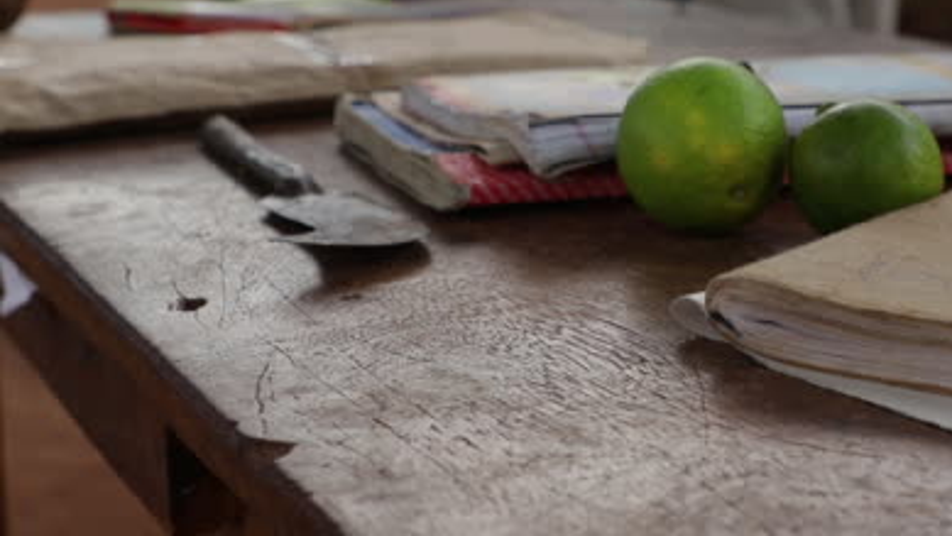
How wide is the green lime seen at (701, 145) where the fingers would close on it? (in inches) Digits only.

2.7

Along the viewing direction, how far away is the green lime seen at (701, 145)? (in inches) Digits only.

38.9

